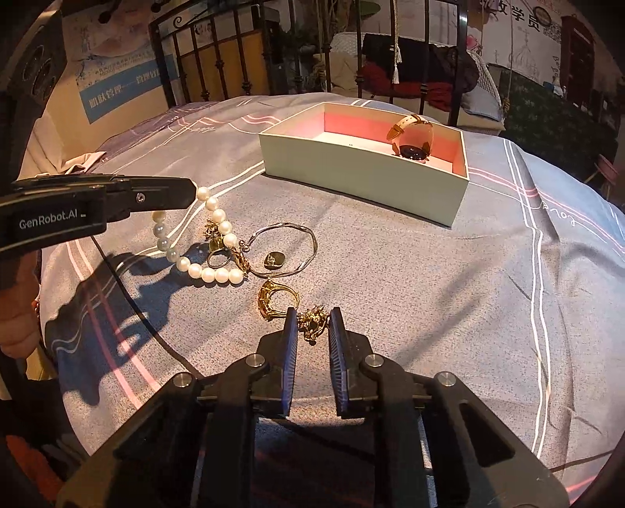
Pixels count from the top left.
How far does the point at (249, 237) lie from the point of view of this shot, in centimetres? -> About 17.9 cm from the camera.
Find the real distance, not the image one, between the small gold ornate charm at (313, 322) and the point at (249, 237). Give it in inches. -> About 3.4 in apart.
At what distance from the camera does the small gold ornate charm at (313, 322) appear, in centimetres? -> The depth is 12.5 cm.
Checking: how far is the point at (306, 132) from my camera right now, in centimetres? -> Close to 29.2 cm.
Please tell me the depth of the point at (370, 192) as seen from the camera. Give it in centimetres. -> Somewhere near 20.3 cm.
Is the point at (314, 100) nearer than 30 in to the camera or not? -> yes
